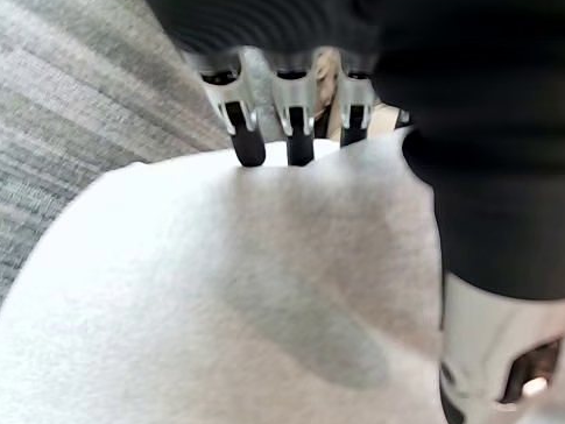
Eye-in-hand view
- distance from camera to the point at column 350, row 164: 0.140 meters
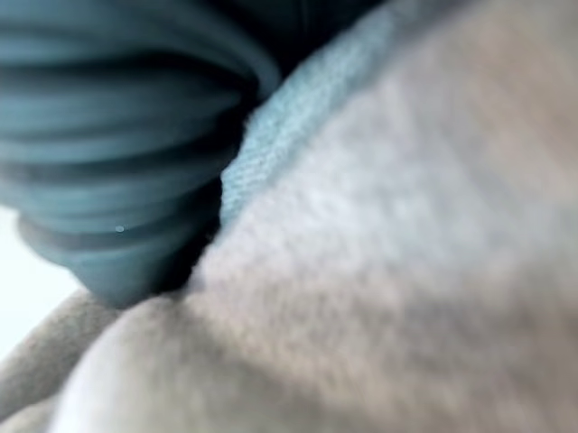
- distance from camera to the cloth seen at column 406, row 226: 0.048 meters
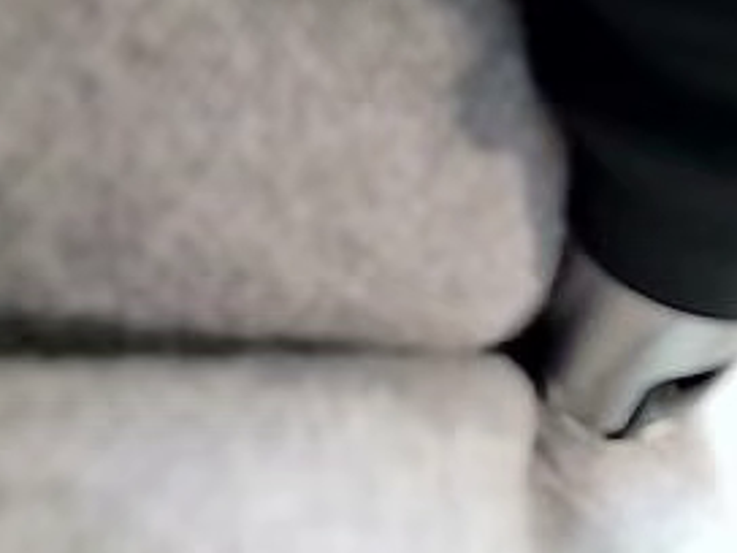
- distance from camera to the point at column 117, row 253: 0.063 meters
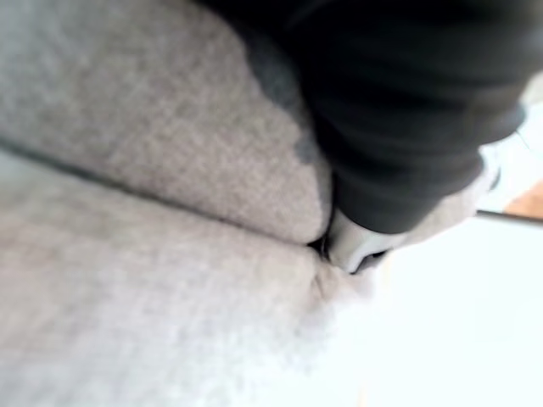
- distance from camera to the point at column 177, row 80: 0.054 meters
